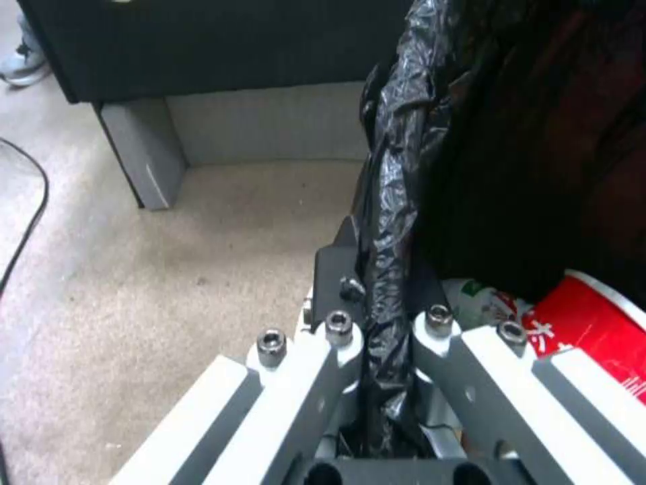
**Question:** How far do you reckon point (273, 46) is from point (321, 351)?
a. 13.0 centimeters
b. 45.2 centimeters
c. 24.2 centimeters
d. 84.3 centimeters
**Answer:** b. 45.2 centimeters

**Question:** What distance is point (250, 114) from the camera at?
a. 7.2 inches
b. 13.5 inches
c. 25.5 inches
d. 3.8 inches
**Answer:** c. 25.5 inches

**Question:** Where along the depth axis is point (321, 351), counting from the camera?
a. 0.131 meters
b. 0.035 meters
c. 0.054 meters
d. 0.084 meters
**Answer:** d. 0.084 meters

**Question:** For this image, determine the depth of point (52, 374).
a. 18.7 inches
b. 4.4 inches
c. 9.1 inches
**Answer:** a. 18.7 inches

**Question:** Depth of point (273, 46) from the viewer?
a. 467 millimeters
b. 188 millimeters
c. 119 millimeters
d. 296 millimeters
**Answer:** a. 467 millimeters

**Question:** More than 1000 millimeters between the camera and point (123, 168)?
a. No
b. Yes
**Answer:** a. No

